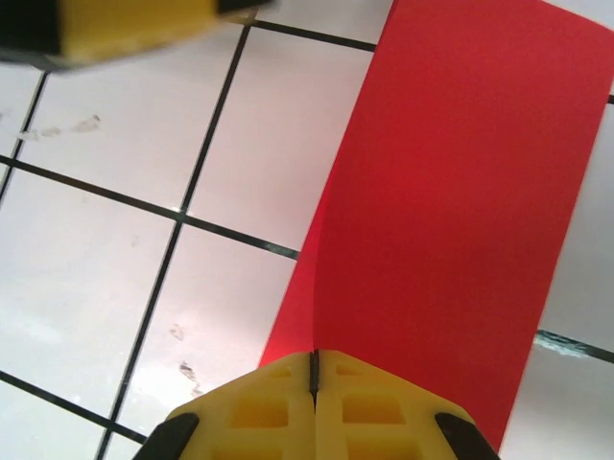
If I'm looking through this camera, how far away is the spot at pixel (x=289, y=339)?
[a] 16.0 cm
[b] 8.6 cm
[c] 29.7 cm
a
What distance separates the sheet at (x=460, y=212) from the camera?
[a] 3.3 cm
[b] 15.5 cm
[c] 1.5 cm
[d] 7.1 cm
b
Could you estimate how far the spot at pixel (x=217, y=43) is from the camera?
[a] 18.3 cm
[b] 9.3 cm
[c] 25.7 cm
[d] 13.1 cm
a
Estimate depth: the spot at pixel (x=224, y=211).
[a] 10.5 cm
[b] 17.4 cm
b
